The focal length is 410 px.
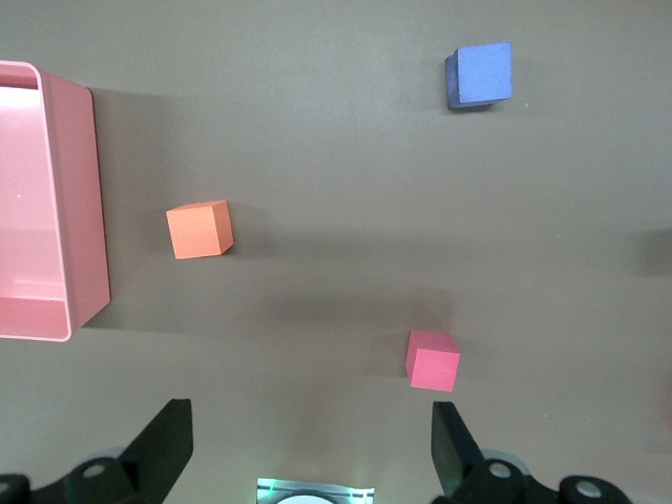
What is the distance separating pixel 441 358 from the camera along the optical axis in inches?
21.21

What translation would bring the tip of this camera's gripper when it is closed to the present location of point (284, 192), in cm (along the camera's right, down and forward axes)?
(-6.4, -14.8, 38.4)

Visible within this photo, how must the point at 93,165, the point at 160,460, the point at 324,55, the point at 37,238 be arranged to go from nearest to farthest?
the point at 160,460
the point at 324,55
the point at 93,165
the point at 37,238

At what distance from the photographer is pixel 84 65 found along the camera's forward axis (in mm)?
515

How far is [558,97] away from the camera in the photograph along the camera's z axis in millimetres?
507

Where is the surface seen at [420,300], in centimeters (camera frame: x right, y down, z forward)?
(11.6, 6.3, 58.3)

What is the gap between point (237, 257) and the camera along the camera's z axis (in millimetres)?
575

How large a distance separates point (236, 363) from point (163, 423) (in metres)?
0.513

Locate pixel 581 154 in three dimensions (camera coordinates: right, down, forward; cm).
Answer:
(31.4, -13.2, 52.4)

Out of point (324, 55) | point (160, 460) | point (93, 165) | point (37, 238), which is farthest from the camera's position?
point (37, 238)

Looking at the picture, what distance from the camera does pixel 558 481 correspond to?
65.7 cm

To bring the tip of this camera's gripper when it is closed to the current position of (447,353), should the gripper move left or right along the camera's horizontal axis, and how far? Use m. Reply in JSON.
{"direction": "right", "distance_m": 0.154}

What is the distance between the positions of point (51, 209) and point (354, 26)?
0.475 m

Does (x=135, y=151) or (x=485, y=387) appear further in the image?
(x=485, y=387)

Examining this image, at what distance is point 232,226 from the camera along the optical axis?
1.848 ft

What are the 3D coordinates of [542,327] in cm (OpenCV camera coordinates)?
(29.5, 10.3, 58.8)

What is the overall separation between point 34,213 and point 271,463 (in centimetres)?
51.9

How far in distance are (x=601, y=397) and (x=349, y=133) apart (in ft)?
1.787

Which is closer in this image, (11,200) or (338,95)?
(338,95)

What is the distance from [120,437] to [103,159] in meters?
0.445

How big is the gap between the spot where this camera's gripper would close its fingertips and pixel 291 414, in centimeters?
51.4

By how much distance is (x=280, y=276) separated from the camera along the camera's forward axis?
1.904 ft

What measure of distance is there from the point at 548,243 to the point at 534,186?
0.082m

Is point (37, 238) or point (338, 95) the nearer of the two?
point (338, 95)

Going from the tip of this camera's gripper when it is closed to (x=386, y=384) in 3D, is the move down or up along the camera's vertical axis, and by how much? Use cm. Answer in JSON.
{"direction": "down", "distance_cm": 13.4}

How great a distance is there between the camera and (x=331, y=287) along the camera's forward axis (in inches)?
22.92

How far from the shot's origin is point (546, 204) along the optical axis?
0.542 meters
